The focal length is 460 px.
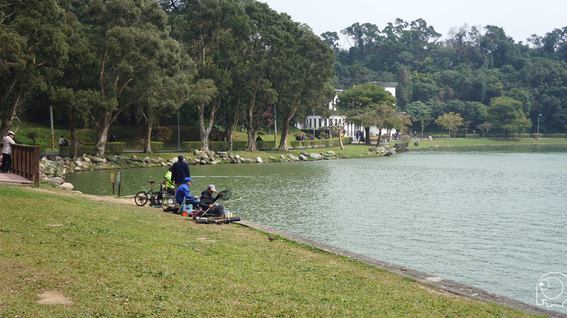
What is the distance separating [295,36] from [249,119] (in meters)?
11.8

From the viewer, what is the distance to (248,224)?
15979mm

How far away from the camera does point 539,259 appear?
13617mm

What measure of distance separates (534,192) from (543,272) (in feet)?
61.6

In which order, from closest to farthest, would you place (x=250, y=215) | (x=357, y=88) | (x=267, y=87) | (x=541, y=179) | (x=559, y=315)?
(x=559, y=315) → (x=250, y=215) → (x=541, y=179) → (x=267, y=87) → (x=357, y=88)

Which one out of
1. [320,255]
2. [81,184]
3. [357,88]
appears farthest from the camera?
[357,88]

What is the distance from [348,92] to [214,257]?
217ft

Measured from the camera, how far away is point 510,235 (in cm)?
1688

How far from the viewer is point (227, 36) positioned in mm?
47299

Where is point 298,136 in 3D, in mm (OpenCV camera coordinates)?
(2189, -3365, 68714)

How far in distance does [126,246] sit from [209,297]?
3.80 metres

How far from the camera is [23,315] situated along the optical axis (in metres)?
5.89

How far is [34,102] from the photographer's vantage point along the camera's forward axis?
155ft

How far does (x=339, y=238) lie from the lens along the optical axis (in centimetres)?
1583

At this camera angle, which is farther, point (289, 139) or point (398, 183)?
point (289, 139)

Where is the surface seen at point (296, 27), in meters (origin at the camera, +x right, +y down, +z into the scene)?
(1.55, -15.91, 55.23)

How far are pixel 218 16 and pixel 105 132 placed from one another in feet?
53.8

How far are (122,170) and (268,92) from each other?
1883 cm

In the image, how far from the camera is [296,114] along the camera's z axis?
5912 centimetres

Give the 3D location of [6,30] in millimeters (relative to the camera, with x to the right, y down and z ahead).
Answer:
(-17765, -8233, 29572)

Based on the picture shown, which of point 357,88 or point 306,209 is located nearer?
point 306,209

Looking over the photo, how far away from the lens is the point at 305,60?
178ft

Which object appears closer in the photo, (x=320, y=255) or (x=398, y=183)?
(x=320, y=255)
